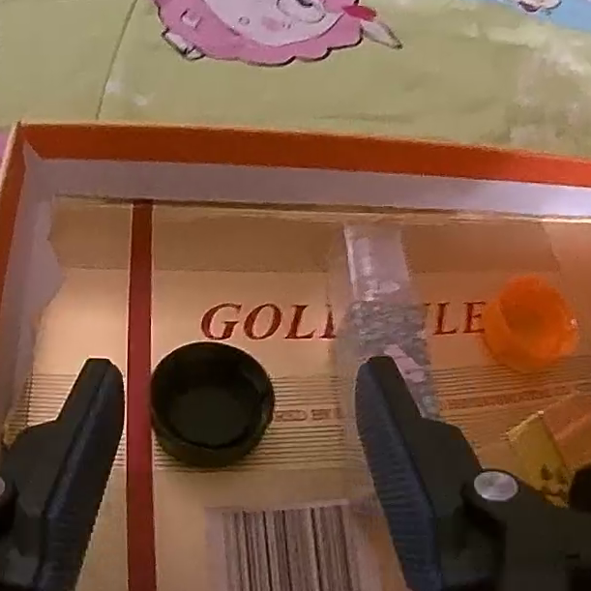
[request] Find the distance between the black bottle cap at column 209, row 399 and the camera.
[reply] 5in
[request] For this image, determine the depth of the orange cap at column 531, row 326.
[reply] 7in
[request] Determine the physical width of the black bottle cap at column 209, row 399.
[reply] 1in
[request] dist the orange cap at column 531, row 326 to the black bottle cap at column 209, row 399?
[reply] 4in
